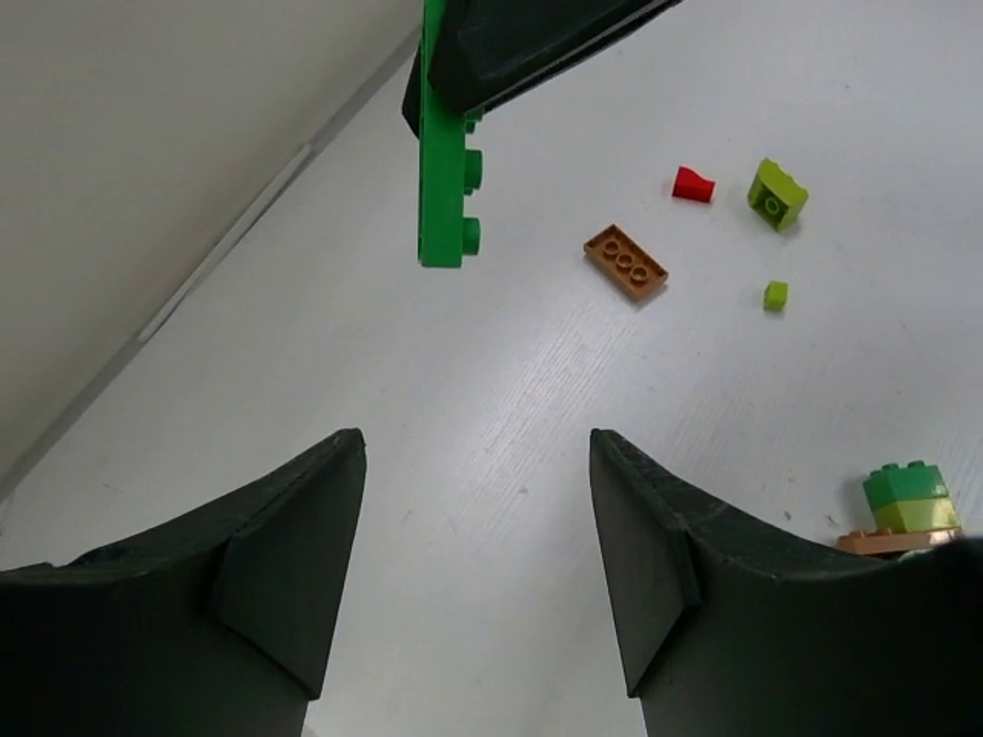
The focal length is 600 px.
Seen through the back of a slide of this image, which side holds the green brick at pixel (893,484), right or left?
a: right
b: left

b: left

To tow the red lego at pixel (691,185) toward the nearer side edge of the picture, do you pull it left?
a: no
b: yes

a: no

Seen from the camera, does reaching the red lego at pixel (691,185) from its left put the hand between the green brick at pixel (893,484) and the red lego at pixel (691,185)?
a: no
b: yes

a: no

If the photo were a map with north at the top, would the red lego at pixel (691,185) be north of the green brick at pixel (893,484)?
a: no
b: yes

b: yes

